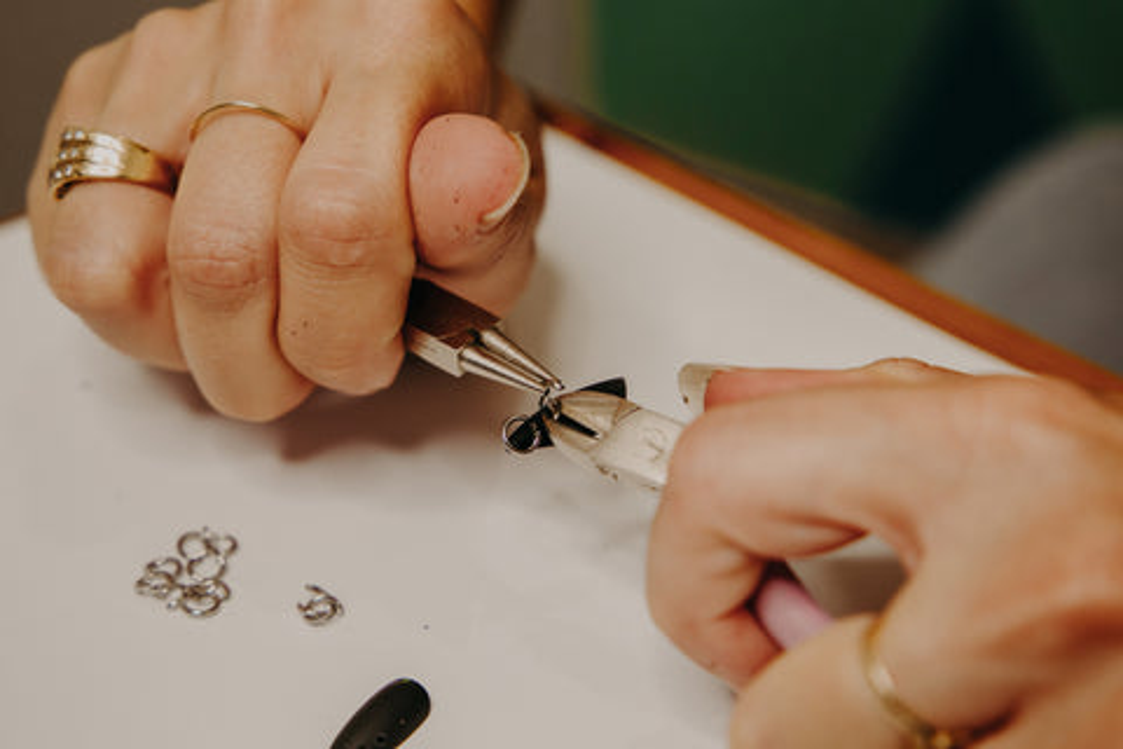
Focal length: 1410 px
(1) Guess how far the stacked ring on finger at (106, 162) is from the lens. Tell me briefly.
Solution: About 239 millimeters from the camera.
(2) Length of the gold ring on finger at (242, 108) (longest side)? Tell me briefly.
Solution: Around 17 millimeters long.
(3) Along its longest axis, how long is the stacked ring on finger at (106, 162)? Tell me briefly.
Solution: Somewhere around 21 millimeters.
